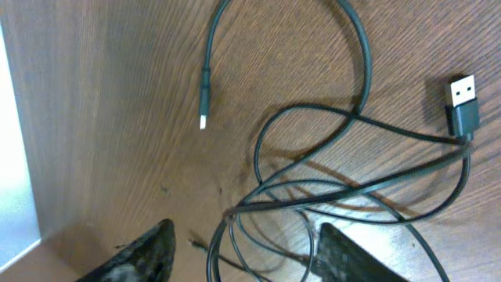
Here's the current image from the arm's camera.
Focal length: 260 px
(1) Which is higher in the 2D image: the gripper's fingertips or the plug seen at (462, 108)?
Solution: The plug seen at (462, 108).
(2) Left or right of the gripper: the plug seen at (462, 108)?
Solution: Right.
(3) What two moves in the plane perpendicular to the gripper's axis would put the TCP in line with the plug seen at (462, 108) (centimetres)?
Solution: Right: 11.1cm, up: 3.2cm.
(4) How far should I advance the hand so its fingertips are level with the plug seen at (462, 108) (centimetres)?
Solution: 5.4cm.
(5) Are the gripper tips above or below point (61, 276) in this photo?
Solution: Above.
